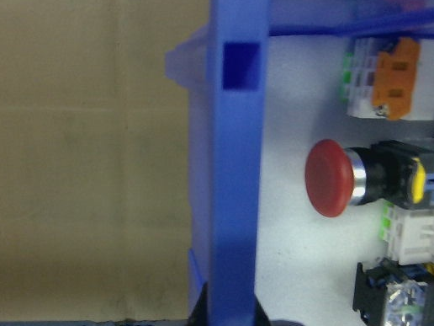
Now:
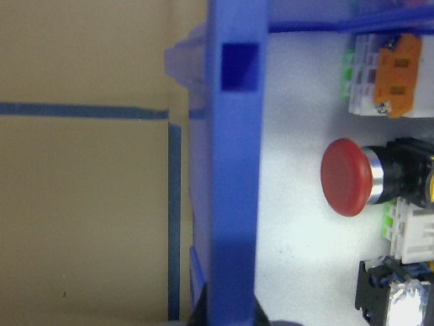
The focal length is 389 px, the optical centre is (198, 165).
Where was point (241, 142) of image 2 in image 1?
moved
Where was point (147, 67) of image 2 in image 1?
out of view
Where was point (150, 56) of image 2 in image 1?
out of view
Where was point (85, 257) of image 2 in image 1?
out of view
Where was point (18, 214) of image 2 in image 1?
out of view
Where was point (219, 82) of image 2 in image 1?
moved
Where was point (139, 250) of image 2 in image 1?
out of view
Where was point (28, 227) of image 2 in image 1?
out of view
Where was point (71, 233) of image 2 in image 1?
out of view
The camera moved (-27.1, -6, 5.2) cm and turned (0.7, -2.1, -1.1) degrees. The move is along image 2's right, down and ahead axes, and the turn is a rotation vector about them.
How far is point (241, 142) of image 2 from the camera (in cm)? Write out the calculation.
In image 1: it moved, so can't triangulate
Depth ≈ 9.2 cm
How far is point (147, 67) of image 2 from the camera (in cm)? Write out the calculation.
In image 1: out of view, so can't triangulate
Depth ≈ 29.6 cm
